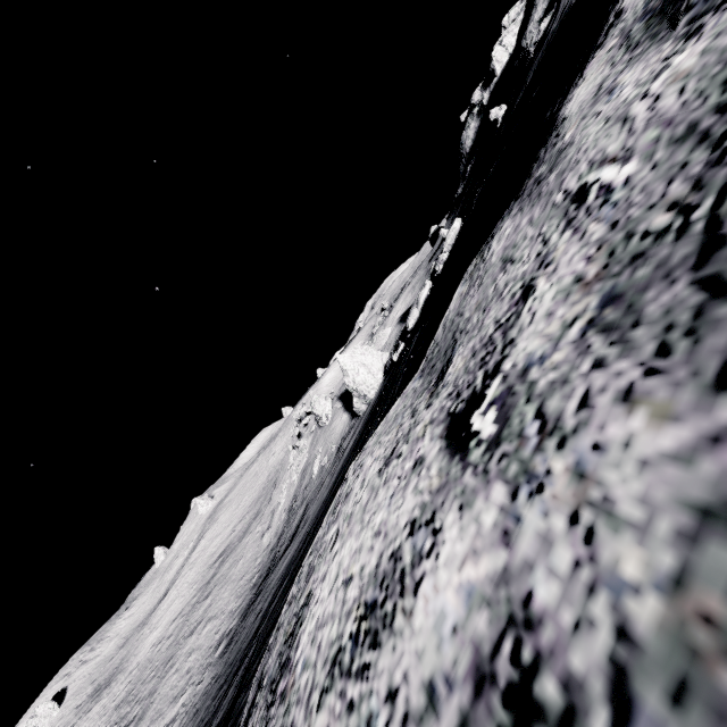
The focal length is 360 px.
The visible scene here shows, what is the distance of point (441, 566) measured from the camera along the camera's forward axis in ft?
2.38

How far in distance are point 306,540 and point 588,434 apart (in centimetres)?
1525

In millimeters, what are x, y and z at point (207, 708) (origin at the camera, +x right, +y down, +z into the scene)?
(-6173, 13626, 14367)

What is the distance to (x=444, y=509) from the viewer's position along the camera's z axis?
0.81 meters

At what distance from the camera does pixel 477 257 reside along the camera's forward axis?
5.51 ft

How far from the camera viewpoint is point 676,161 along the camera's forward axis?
0.73 m

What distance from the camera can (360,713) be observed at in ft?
2.37

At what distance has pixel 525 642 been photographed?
487mm

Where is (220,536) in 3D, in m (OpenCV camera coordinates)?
(-17.13, 20.82, 43.69)

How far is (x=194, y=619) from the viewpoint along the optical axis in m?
29.4

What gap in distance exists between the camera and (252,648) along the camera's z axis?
11.8 meters

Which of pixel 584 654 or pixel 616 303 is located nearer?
pixel 584 654

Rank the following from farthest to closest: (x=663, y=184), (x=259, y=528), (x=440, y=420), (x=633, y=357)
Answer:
1. (x=259, y=528)
2. (x=440, y=420)
3. (x=663, y=184)
4. (x=633, y=357)

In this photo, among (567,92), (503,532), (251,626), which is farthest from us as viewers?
(251,626)

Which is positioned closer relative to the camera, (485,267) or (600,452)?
(600,452)

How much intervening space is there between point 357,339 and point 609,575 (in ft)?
140

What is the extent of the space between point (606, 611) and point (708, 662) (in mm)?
101

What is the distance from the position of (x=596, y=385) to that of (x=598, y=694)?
1.32ft

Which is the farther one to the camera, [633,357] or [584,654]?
[633,357]

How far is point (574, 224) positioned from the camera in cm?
97

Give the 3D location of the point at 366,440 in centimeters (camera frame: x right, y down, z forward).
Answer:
(7, 195, 923)

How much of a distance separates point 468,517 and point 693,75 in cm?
107

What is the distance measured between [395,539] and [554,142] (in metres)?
1.58
